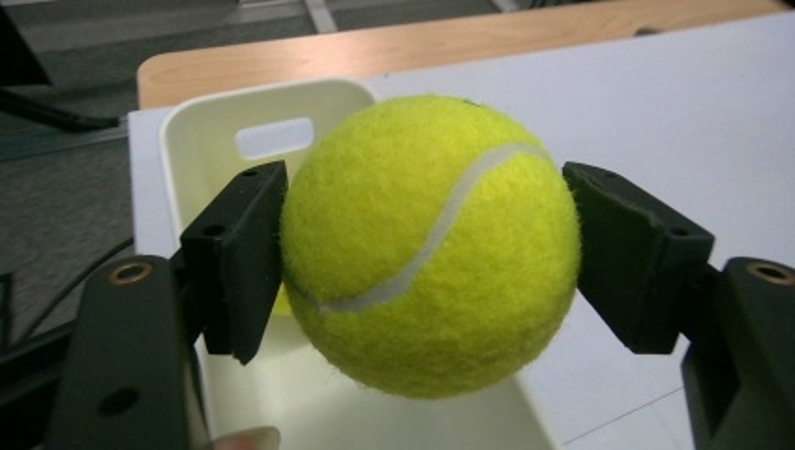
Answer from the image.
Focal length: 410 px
[request] From this photo, how wide is the yellow-green tennis ball?
[reply] 0.066 meters
[request] distance camera the yellow-green tennis ball
[reply] 0.075 meters
